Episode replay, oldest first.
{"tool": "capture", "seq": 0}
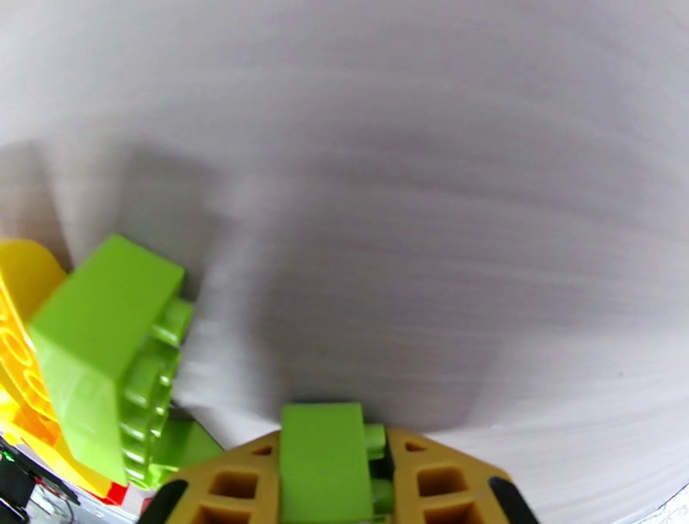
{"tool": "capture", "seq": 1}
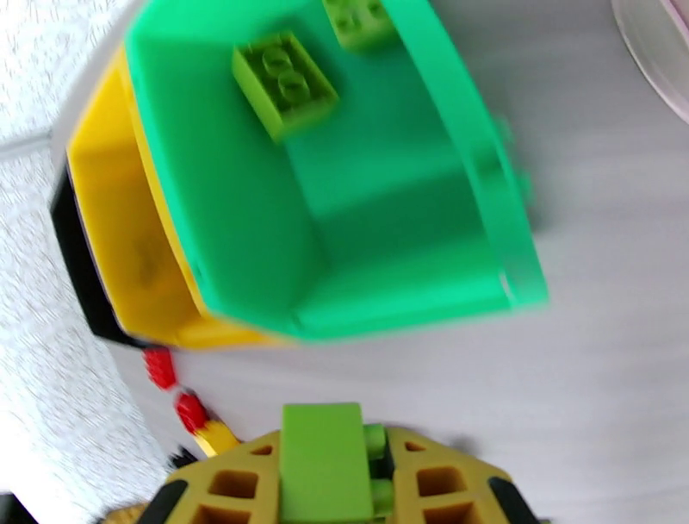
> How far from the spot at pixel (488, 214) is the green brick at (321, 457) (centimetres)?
Roughly 6.5 cm.
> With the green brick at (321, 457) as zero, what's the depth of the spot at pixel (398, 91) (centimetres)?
My estimate is 7.7 cm.
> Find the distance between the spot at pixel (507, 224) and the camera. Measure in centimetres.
It's roughly 7.7 cm from the lens.
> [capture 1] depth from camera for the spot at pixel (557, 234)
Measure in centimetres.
It's about 13.4 cm away.
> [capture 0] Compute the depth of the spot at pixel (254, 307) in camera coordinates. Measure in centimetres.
I'd estimate 7.2 cm.
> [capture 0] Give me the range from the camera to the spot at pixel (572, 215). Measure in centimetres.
About 5.6 cm.
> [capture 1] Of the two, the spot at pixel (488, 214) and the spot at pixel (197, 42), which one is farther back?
The spot at pixel (197, 42), it's more distant.
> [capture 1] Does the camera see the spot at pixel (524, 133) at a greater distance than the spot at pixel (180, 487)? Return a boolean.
true
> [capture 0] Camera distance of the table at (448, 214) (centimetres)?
5.9 cm.
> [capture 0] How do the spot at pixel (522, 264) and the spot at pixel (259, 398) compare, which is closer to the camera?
The spot at pixel (522, 264), it seems.
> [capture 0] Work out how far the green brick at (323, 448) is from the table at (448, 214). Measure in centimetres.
Around 5.4 cm, point to point.
